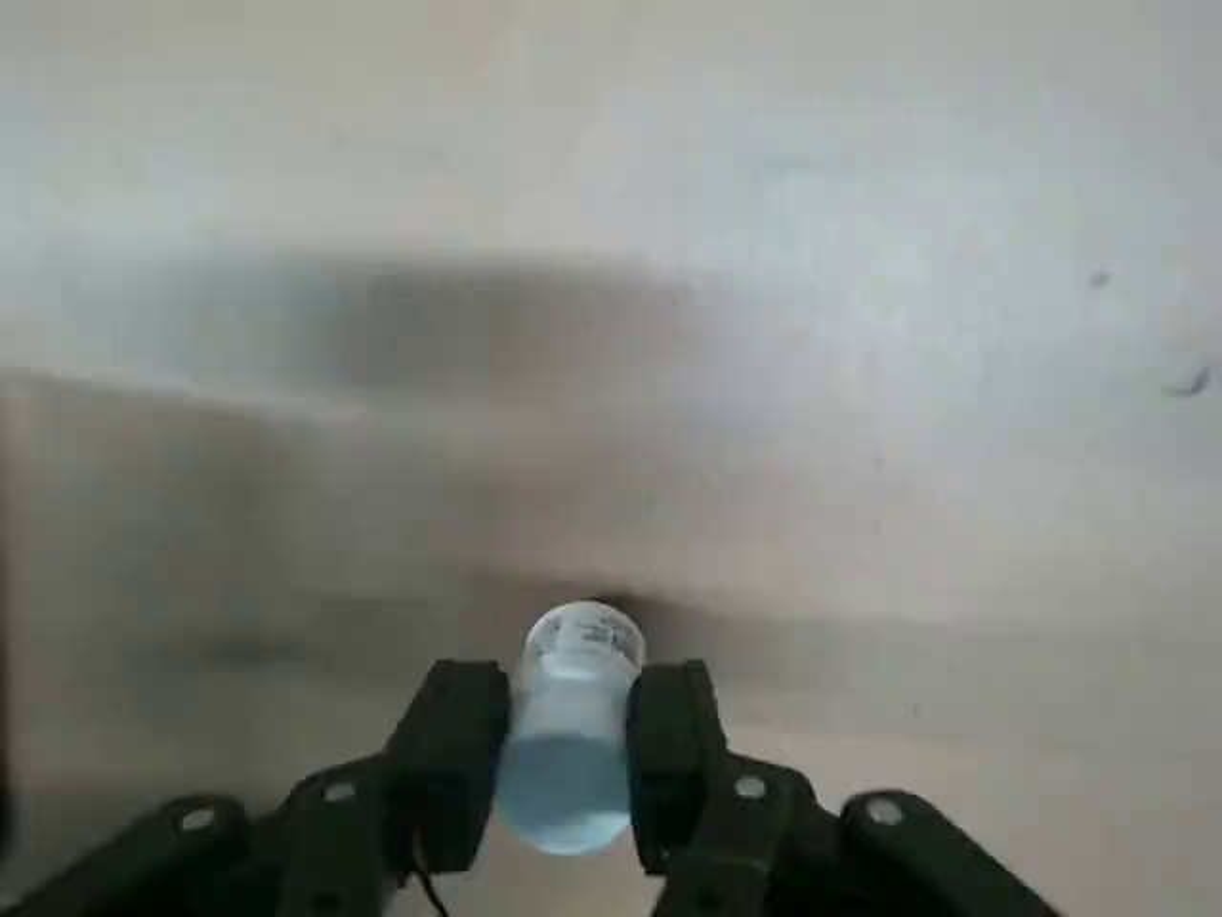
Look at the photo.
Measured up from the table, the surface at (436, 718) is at 3.4 in.
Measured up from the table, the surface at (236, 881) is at 4.6 in.
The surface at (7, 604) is 0.0 in above the table.
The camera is 7.5 in above the table.
